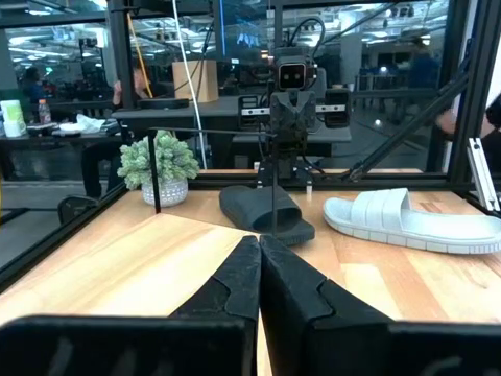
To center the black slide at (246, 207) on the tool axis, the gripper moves 0.02 m to the right and 0.15 m down.
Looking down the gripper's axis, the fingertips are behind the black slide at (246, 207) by 0.41 m.
